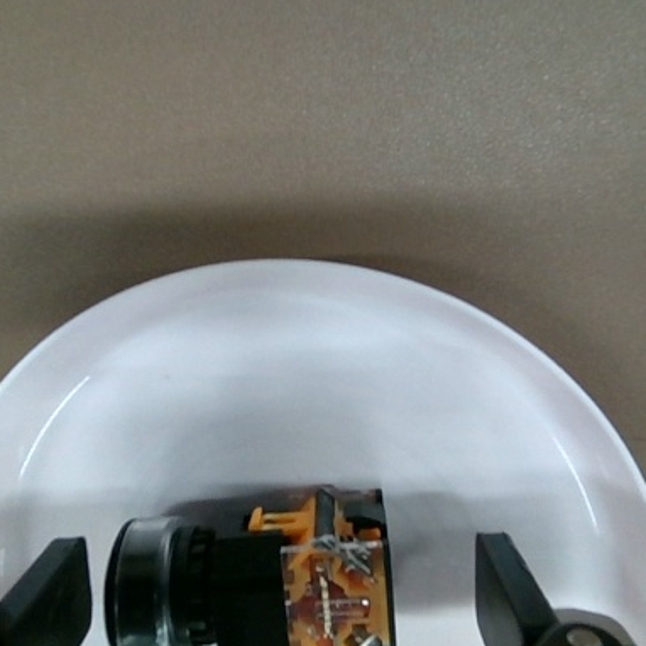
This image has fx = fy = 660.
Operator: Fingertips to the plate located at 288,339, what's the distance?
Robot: About 52 mm.
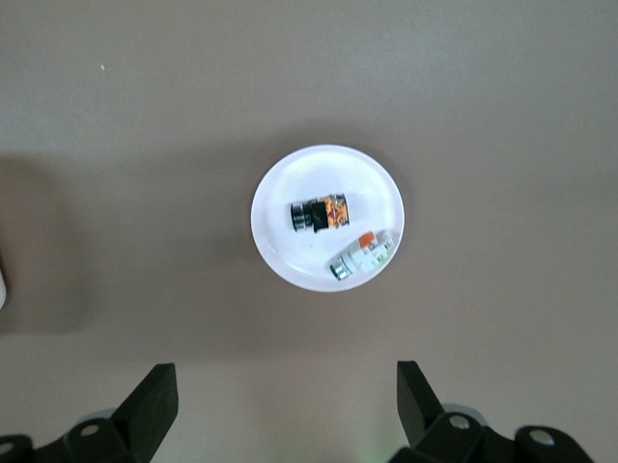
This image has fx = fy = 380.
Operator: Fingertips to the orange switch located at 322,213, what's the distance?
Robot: About 286 mm.
